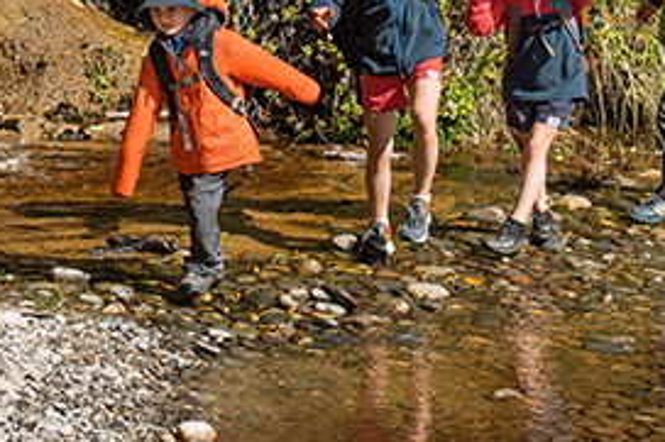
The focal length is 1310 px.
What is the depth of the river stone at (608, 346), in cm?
551.6
